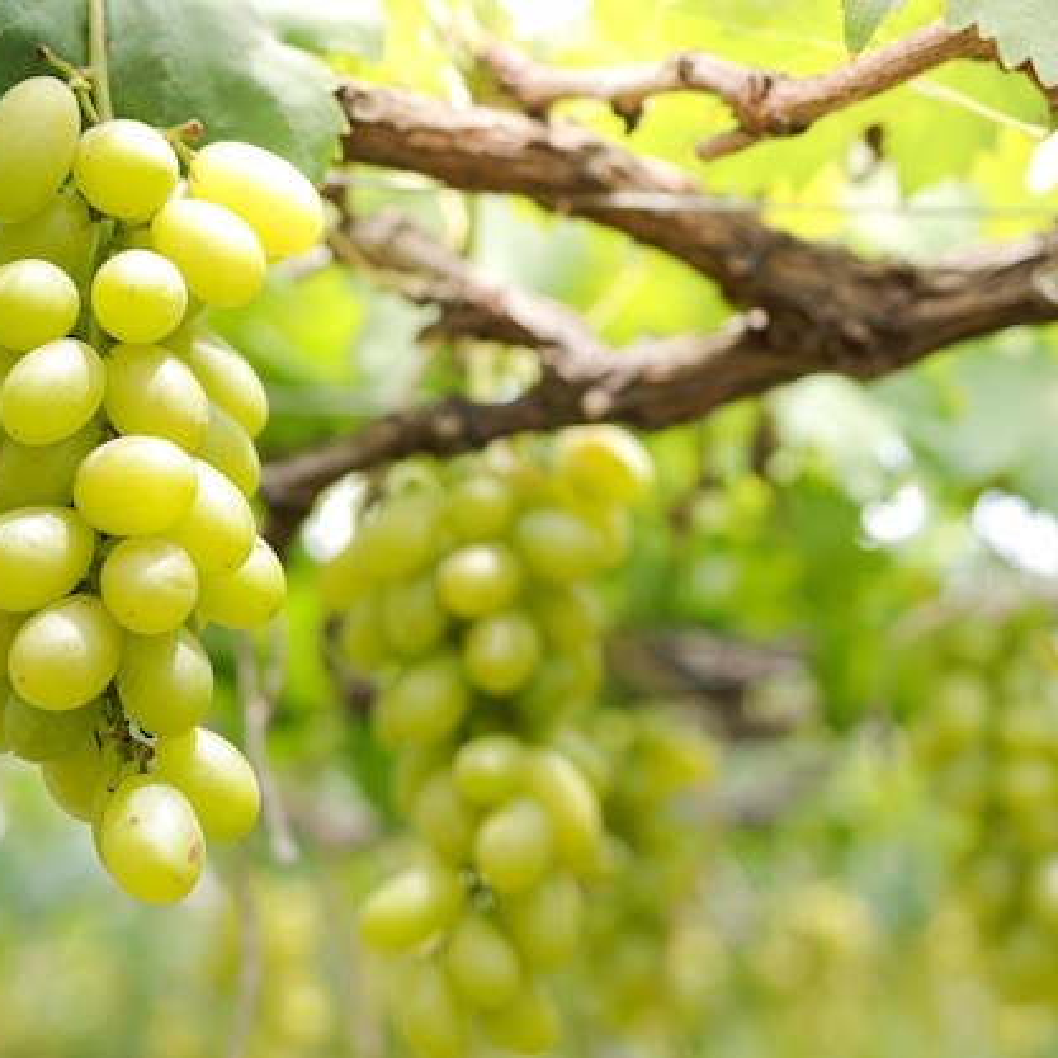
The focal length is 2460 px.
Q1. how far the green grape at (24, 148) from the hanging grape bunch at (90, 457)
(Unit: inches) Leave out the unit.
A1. 2.4

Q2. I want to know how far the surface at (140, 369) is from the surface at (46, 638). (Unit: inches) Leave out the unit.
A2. 2.2

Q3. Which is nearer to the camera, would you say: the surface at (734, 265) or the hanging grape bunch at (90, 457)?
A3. hanging grape bunch at (90, 457)

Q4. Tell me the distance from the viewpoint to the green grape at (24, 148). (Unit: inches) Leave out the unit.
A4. 17.8

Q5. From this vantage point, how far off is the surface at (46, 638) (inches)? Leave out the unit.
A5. 16.7

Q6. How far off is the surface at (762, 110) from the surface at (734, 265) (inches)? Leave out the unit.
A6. 3.4

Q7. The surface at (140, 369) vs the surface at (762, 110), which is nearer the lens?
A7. surface at (140, 369)

